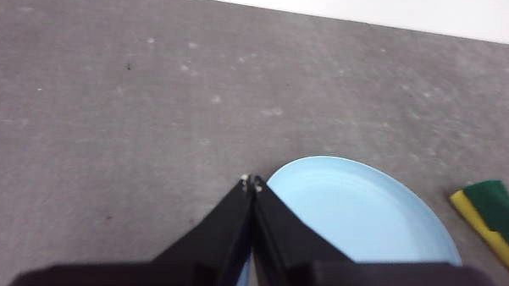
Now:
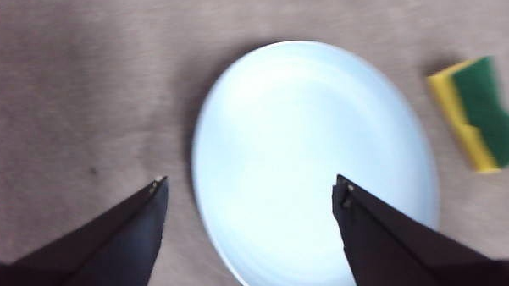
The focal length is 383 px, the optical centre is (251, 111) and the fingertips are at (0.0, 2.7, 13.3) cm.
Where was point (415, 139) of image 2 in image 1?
[441, 233]
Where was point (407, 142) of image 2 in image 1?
[436, 235]
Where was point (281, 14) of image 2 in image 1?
[323, 150]
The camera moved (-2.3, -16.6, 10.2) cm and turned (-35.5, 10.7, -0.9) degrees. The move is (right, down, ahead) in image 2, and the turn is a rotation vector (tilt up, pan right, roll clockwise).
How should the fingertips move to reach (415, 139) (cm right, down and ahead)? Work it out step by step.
Match in image 1: (441, 233)
Lens distortion: small
Corrected for the turn = (441, 233) rotated by (35.5, -10.7, 0.9) degrees = (357, -11)
Disparity in y = -11 - 139 = -150 px
Pixels from centre = -11 - 111 = -122 px
Depth = (focal length · move down - pixels from centre · move ahead) / disparity = (383 · (-16.6) - (-122) · 10.2) / (-150) = (-6357.8 - (-1244.4)) / (-150) = -5113.4 / (-150) = 34.1 cm
Right of the camera = (x - centre x) · depth / focal length = (415 - 251) · 34.1 / 383 = 14.6 cm
Down from the camera = (y - centre y) · depth / focal length = (139 - 111) · 34.1 / 383 = 2.5 cm
From the fingertips = (right, down, depth) - fingertips = (14.6, 2.5, 34.1) - (0.0, 2.7, 13.3) = (14.6, -0.2, 20.8) cm
Would closing now pinch that exact spot? no
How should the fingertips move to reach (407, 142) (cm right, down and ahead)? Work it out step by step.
Match in image 1: (436, 235)
Lens distortion: small
Corrected for the turn = (436, 235) rotated by (35.5, -10.7, 0.9) degrees = (352, -9)
Disparity in y = -9 - 142 = -151 px
Pixels from centre = -9 - 111 = -120 px
Depth = (focal length · move down - pixels from centre · move ahead) / disparity = (383 · (-16.6) - (-120) · 10.2) / (-151) = (-6357.8 - (-1224)) / (-151) = -5133.8 / (-151) = 34.0 cm
Right of the camera = (x - centre x) · depth / focal length = (407 - 251) · 34.0 / 383 = 13.8 cm
Down from the camera = (y - centre y) · depth / focal length = (142 - 111) · 34.0 / 383 = 2.8 cm
From the fingertips = (right, down, depth) - fingertips = (13.8, 2.8, 34.0) - (0.0, 2.7, 13.3) = (13.8, 0.1, 20.7) cm
Would closing now pinch that exact spot? no
